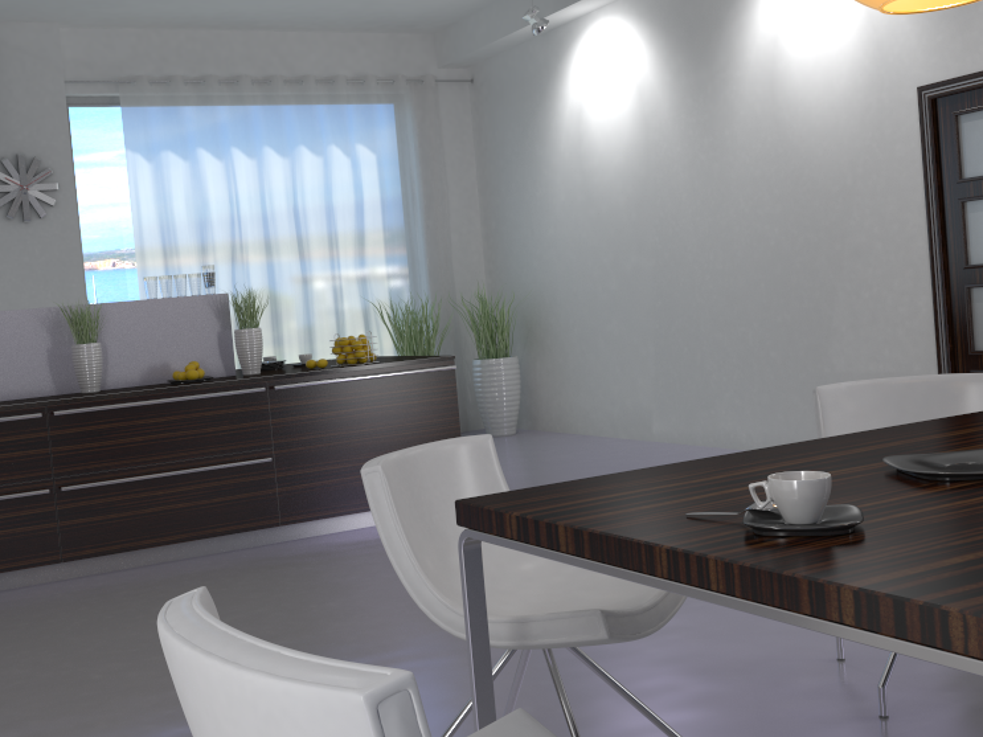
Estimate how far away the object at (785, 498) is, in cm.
160.8
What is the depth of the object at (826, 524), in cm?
160.8
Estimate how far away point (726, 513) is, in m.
1.688
